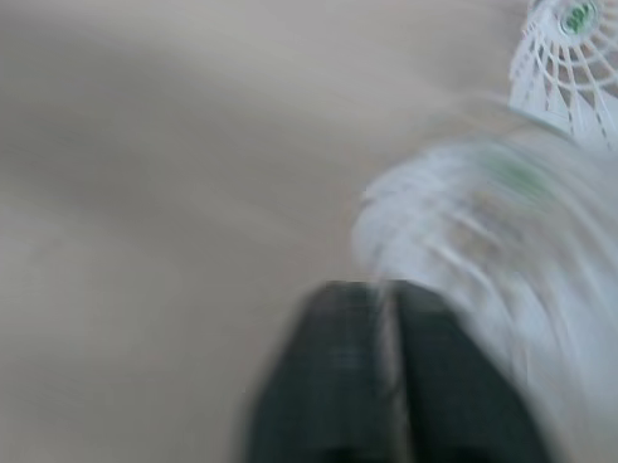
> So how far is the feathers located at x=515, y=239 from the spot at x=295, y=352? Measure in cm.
Best guess: 7.0 centimeters.
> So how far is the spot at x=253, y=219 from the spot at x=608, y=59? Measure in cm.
Best guess: 12.4 centimeters.
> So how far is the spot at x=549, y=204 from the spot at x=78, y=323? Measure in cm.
Best guess: 11.4 centimeters.
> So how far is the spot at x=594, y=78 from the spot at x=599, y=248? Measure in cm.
Best guess: 7.1 centimeters.
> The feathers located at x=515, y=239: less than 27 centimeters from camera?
yep
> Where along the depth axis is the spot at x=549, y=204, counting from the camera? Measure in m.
Close to 0.123 meters.
